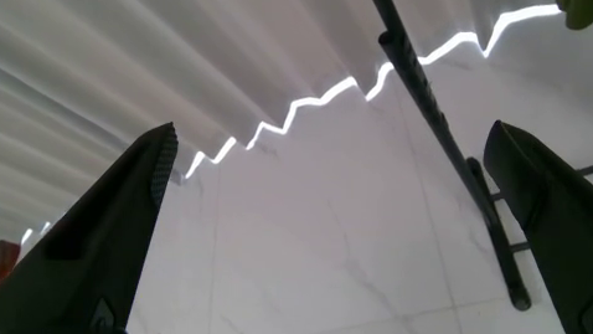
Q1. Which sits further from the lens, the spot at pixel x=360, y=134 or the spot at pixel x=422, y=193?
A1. spot at pixel x=360, y=134

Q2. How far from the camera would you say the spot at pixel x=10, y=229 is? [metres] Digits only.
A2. 2.13

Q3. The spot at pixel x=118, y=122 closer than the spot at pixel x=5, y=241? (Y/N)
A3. Y

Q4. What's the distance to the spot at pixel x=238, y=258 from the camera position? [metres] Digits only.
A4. 1.48

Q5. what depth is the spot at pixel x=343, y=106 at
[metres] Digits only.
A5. 1.51

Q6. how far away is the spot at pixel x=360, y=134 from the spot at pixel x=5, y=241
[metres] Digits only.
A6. 2.10

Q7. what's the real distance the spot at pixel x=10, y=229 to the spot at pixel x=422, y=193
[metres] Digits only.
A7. 2.11

